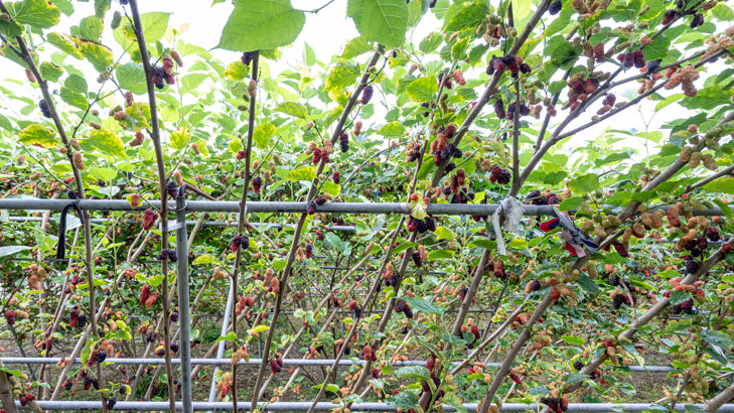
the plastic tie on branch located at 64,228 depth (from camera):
89 cm
